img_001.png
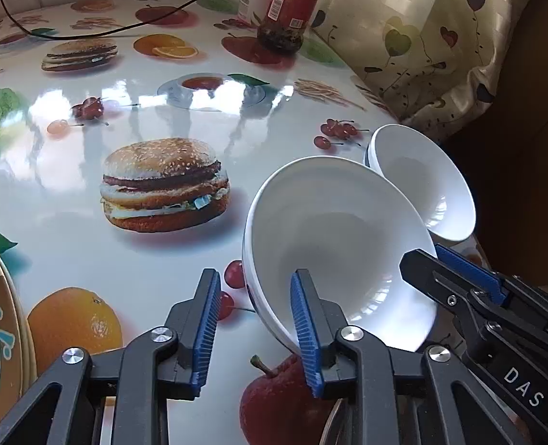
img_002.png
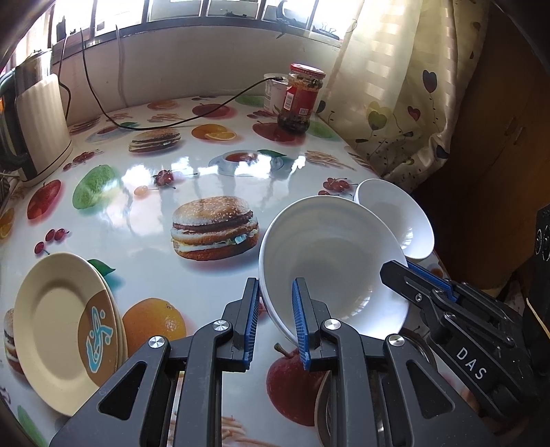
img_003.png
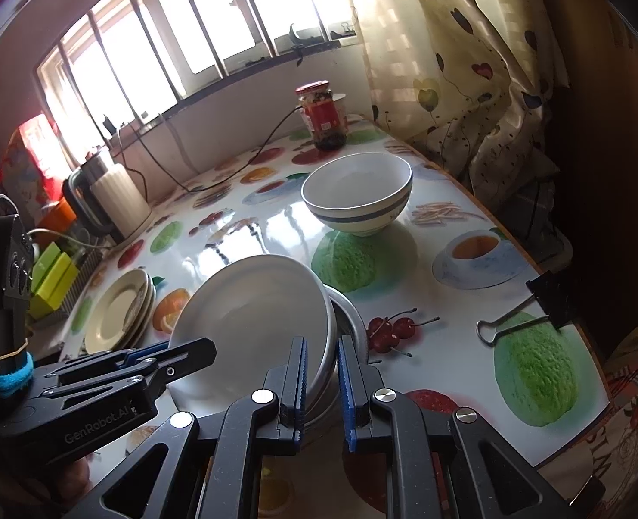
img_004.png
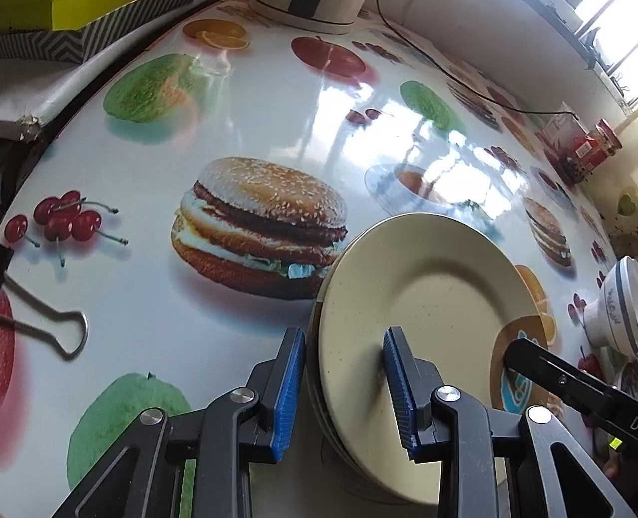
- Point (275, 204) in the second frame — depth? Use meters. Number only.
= 0.257
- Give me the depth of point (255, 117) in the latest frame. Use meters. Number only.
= 0.192
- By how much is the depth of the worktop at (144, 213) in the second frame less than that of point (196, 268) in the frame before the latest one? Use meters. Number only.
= 0.132
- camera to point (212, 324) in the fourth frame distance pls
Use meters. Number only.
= 0.130
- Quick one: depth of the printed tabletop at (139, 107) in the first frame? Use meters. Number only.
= 0.229
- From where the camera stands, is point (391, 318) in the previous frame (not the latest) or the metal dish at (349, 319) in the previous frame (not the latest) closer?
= metal dish at (349, 319) in the previous frame (not the latest)
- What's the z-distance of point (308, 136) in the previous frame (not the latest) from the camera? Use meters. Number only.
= 0.608
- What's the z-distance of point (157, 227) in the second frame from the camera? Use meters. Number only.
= 0.204
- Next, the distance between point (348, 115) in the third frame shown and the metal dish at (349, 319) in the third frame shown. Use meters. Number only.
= 0.666
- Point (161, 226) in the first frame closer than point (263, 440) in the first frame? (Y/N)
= N
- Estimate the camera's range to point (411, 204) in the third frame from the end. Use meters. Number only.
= 0.228
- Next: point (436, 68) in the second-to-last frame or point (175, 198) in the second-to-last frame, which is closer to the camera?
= point (436, 68) in the second-to-last frame
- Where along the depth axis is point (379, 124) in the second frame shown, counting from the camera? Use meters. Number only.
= 0.432
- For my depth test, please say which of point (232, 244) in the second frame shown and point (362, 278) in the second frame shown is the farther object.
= point (232, 244) in the second frame shown
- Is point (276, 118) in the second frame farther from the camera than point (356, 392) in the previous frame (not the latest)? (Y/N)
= Y
